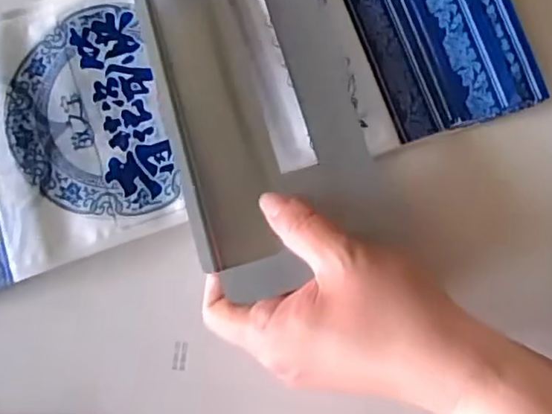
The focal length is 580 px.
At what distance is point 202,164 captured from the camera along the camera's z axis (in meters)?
0.324

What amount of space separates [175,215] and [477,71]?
190 millimetres

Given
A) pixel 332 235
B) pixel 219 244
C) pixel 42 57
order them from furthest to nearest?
1. pixel 42 57
2. pixel 219 244
3. pixel 332 235

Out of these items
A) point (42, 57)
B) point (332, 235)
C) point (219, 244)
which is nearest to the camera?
point (332, 235)

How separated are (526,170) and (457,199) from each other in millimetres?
41

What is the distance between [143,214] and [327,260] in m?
0.117

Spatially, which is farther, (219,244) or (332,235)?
(219,244)

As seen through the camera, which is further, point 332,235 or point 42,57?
point 42,57

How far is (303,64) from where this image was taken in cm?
33.2

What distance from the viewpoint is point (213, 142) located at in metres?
0.328

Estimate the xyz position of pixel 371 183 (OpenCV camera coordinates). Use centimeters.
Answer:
(5.4, -1.5, 32.8)

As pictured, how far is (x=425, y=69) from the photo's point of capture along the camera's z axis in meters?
0.331

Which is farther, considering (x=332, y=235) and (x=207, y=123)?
(x=207, y=123)

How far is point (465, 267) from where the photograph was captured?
32.2cm

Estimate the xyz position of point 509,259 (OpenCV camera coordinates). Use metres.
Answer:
(0.127, 0.026, 0.319)

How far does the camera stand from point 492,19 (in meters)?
0.323

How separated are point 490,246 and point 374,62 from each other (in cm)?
12.2

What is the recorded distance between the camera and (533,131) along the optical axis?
0.318 meters

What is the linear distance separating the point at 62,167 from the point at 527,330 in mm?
267

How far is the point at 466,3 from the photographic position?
32.6cm

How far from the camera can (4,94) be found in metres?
0.335

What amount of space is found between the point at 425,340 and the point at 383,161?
11.4 centimetres

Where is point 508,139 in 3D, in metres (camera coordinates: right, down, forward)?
(0.131, -0.040, 0.321)
